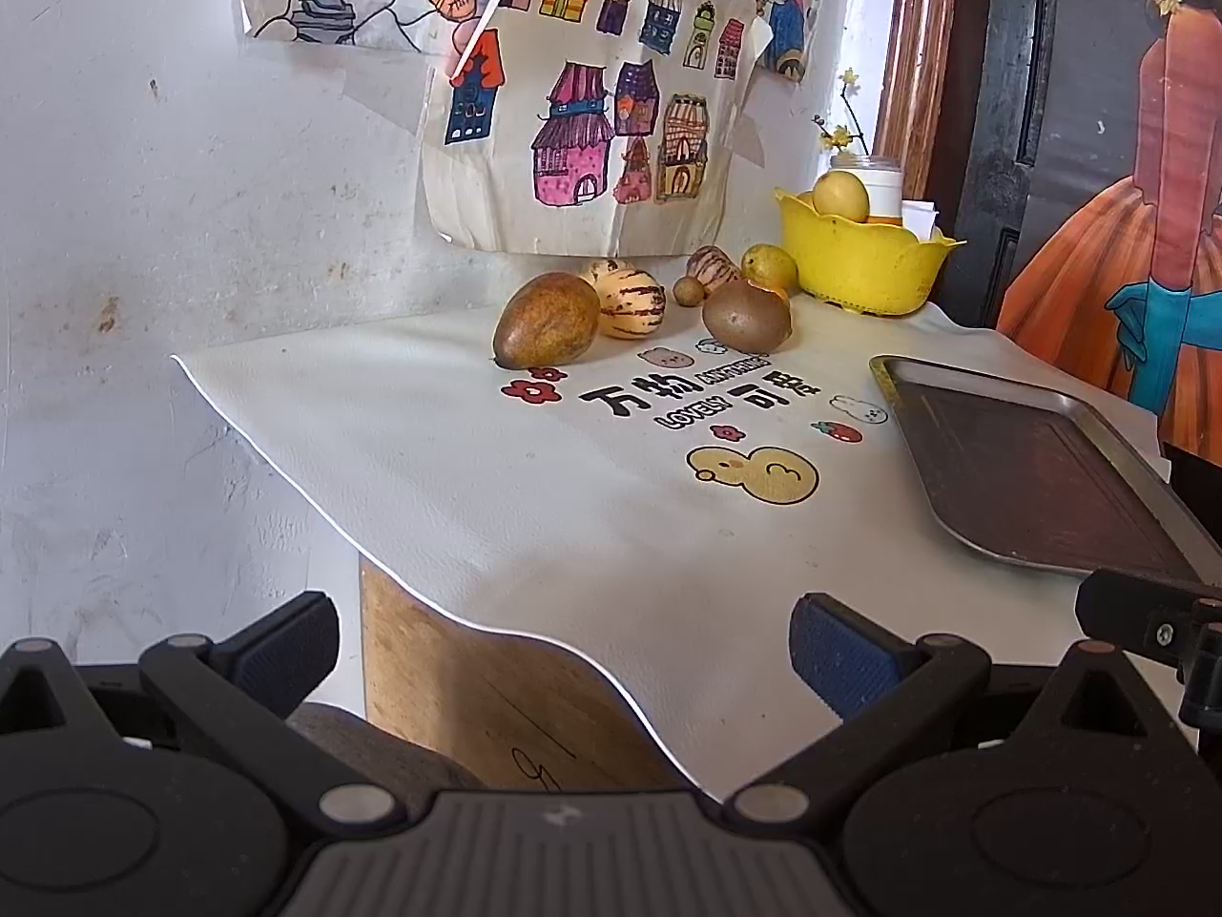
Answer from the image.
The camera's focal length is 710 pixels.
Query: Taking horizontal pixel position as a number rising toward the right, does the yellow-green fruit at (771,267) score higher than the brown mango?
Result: Yes.
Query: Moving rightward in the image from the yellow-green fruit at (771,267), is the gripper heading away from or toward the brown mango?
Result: Away from.
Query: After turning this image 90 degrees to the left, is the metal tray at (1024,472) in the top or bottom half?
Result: Top.
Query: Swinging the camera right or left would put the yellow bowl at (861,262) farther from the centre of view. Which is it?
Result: Left.
